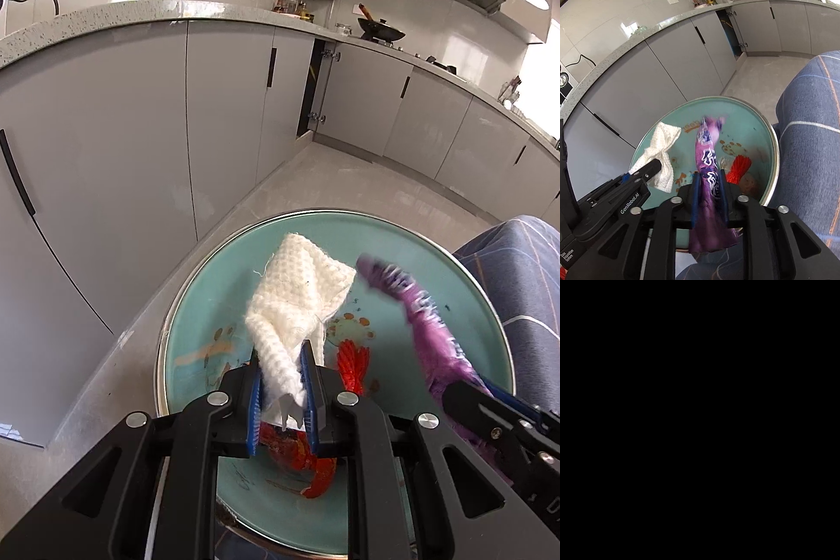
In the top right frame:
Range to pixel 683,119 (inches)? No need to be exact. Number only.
10
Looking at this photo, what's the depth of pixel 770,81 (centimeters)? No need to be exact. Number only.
101
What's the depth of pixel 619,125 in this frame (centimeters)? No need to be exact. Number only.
49
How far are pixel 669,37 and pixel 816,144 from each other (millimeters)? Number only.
769
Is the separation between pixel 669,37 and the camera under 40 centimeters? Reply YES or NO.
NO
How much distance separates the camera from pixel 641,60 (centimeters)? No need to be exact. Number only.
48
